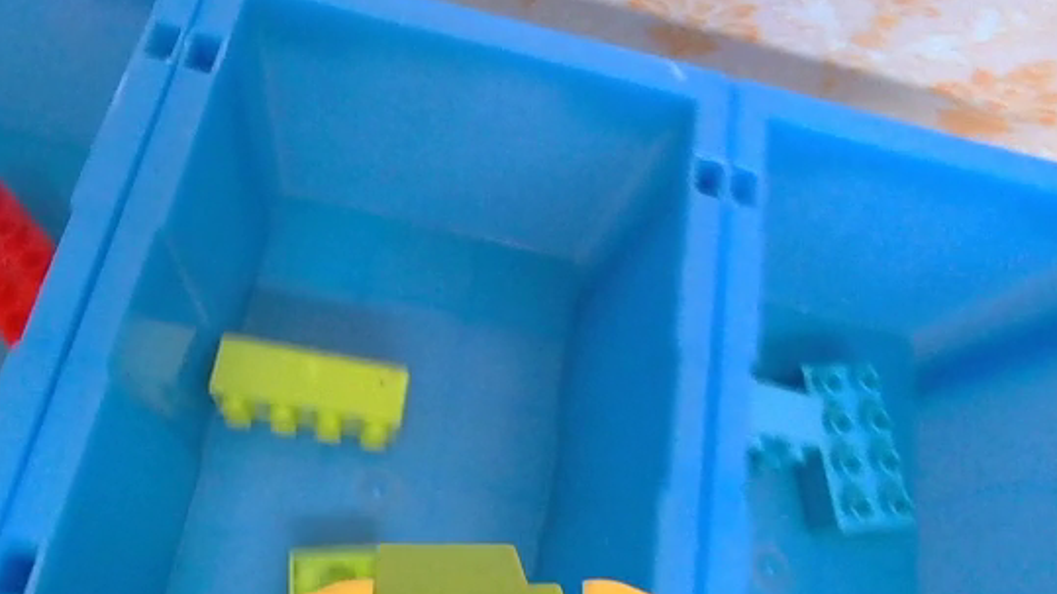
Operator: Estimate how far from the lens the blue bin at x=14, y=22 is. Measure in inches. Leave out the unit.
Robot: 9.4
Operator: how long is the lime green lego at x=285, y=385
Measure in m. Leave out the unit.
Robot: 0.064
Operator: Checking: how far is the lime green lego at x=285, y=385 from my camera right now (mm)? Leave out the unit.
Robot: 255
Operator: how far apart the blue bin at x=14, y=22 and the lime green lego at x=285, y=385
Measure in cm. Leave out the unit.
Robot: 14.1
